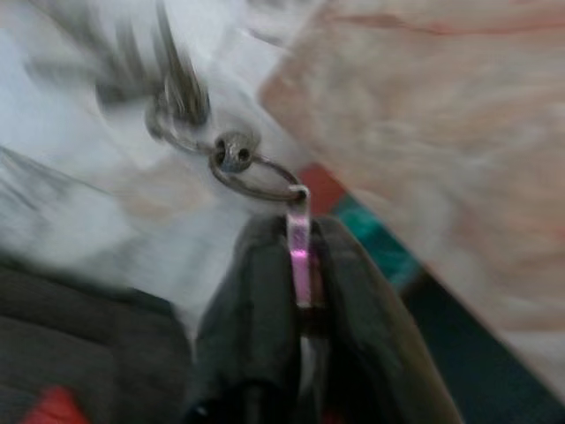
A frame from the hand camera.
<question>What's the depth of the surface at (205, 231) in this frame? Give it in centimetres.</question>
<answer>About 90.3 centimetres</answer>
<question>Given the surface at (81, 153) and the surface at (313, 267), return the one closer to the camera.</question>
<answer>The surface at (313, 267)</answer>
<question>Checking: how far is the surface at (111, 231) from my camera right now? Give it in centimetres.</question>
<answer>About 85.3 centimetres</answer>
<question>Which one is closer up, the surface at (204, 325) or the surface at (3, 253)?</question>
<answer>The surface at (204, 325)</answer>
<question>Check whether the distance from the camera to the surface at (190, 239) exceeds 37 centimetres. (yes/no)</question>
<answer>Yes</answer>
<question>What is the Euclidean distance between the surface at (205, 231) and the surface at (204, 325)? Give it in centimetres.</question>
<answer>About 86.0 centimetres</answer>
